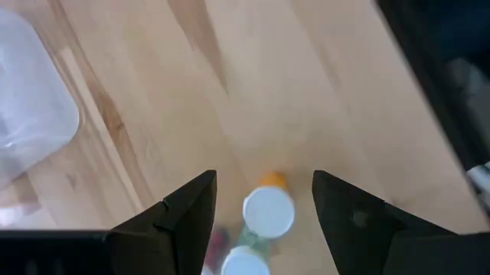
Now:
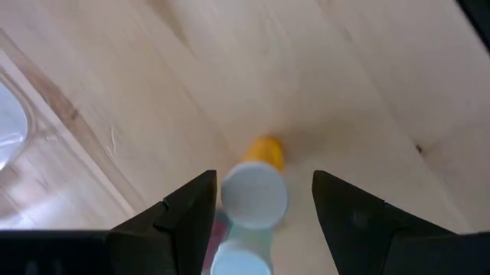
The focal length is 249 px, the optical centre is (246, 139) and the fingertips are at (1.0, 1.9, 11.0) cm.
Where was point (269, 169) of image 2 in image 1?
[278, 192]
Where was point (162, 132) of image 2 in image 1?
[191, 153]
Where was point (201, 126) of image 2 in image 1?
[225, 154]
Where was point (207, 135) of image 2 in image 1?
[229, 162]
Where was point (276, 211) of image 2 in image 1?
[283, 224]
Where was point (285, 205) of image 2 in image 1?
[291, 222]
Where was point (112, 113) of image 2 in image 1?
[152, 131]
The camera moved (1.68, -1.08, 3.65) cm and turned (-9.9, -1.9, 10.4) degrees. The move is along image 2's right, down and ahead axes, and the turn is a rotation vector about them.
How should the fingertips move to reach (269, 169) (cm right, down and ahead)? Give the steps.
Same point in image 1: (278, 192)
Lens distortion: small
Corrected for the turn = (278, 192) rotated by (9.9, 1.9, -10.4) degrees = (291, 141)
Parallax in y = 141 - 169 = -28 px
Pixels from centre = 141 - 139 = 2 px
Depth = (focal length × move down - pixels from centre × move ahead) / parallax = (249 × (-1.08) - 2 × 3.65) / (-28) = (-268.92 - 7.3) / (-28) = -276.22 / (-28) = 9.9 cm
Right of the camera = (x - centre x) × depth / focal length = (269 - 246) × 9.9 / 249 = 0.9 cm
Down from the camera = (y - centre y) × depth / focal length = (169 - 139) × 9.9 / 249 = 1.2 cm
Offset = (right, down, depth) - fingertips = (0.9, 1.2, 9.9) - (1.0, 1.9, 11.0) = (-0.1, -0.7, -1.1) cm
Between the fingers? maybe
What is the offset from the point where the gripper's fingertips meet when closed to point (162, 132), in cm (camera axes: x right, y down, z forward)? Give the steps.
Same point in image 1: (191, 153)
Lens distortion: small
Corrected for the turn = (191, 153) rotated by (9.9, 1.9, -10.4) degrees = (199, 119)
Parallax in x = 199 - 162 = 37 px
Pixels from centre = 199 - 246 = -47 px
Depth = (focal length × move right - pixels from centre × move ahead) / parallax = (249 × 1.68 - (-47) × 3.65) / 37 = (418.32 - (-171.55)) / 37 = 589.87 / 37 = 15.9 cm
Right of the camera = (x - centre x) × depth / focal length = (162 - 246) × 15.9 / 249 = -5.4 cm
Down from the camera = (y - centre y) × depth / focal length = (132 - 139) × 15.9 / 249 = -0.4 cm
Offset = (right, down, depth) - fingertips = (-5.4, -0.4, 15.9) - (1.0, 1.9, 11.0) = (-6.4, -2.3, 4.9) cm
Between the fingers? no
